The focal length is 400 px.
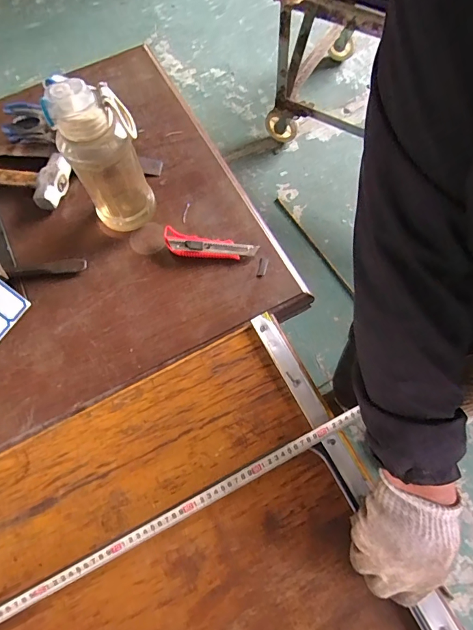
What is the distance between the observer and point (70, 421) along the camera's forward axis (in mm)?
571

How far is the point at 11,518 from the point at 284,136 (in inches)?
64.18

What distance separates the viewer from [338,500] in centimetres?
52.0

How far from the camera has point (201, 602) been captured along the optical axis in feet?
1.59

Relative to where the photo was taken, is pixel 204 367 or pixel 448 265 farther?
pixel 204 367

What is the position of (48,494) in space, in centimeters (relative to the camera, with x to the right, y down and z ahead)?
(-25.2, 24.1, 53.7)

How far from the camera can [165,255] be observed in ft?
2.21

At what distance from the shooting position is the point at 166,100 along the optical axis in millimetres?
799

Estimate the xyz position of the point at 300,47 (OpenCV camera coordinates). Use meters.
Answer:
(0.231, -0.967, 1.446)

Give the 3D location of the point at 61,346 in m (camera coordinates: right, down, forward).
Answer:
(-0.267, 0.049, 0.612)

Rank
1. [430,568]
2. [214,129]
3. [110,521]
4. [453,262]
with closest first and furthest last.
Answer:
[453,262] → [430,568] → [110,521] → [214,129]

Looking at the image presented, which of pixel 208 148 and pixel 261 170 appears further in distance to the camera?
pixel 261 170

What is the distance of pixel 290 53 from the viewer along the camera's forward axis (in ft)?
4.58

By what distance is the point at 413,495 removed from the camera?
0.42 meters

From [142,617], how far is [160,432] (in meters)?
0.21

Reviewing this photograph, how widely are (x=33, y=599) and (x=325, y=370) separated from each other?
103.2cm

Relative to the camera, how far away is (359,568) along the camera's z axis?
0.45m

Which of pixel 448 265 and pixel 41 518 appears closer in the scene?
pixel 448 265

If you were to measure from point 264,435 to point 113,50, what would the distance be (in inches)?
93.87

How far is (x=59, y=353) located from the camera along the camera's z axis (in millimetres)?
607

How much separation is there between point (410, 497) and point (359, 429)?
85.7 centimetres

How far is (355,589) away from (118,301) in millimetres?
509

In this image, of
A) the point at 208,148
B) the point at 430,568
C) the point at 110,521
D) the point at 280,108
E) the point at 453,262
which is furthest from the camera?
the point at 280,108
